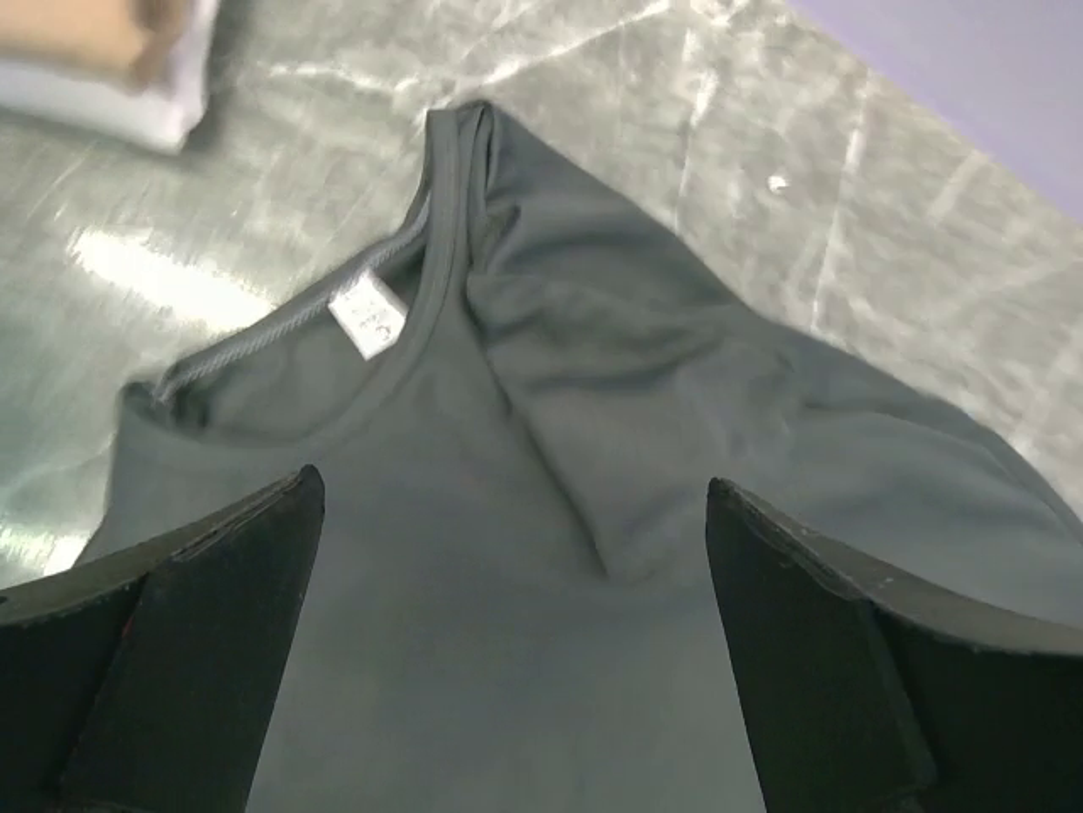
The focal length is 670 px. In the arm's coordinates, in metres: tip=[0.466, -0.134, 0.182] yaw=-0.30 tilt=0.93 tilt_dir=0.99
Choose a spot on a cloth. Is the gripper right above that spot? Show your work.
Cloth: pixel (156, 117)
Spot straight below the gripper: (404, 446)
Error right in the image ≈ -0.097 m
Error up in the image ≈ 0.122 m
Image right, in the arm's axes = (cos(yaw), sin(yaw)) = (cos(-0.30), sin(-0.30)) = (0.955, -0.296)
Image up, in the arm's axes = (-sin(yaw), cos(yaw)) = (0.296, 0.955)
Move = error right × image right + error up × image up = -0.097 × (0.955, -0.296) + 0.122 × (0.296, 0.955) = (-0.057, 0.145) m
Target = tip + move = (0.466, -0.134) + (-0.057, 0.145) = (0.409, 0.011) m
Length of the move = √((-0.057)² + 0.145²) = 0.156 m
Lined up (within 0.02 m)? 0.156 ≥ 0.02, so no
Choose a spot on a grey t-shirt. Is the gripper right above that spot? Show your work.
Grey t-shirt: pixel (510, 644)
Spot straight below the gripper: (404, 446)
Error right in the image ≈ 0.052 m
Error up in the image ≈ -0.098 m
Image right, in the arm's axes = (cos(yaw), sin(yaw)) = (cos(-0.30), sin(-0.30)) = (0.955, -0.296)
Image up, in the arm's axes = (-sin(yaw), cos(yaw)) = (0.296, 0.955)
Move = error right × image right + error up × image up = 0.052 × (0.955, -0.296) + (-0.098) × (0.296, 0.955) = (0.021, -0.109) m
Target = tip + move = (0.466, -0.134) + (0.021, -0.109) = (0.487, -0.243) m
Length of the move = √(0.021² + (-0.109)²) = 0.111 m
Lined up (within 0.02 m)? 0.111 ≥ 0.02, so no
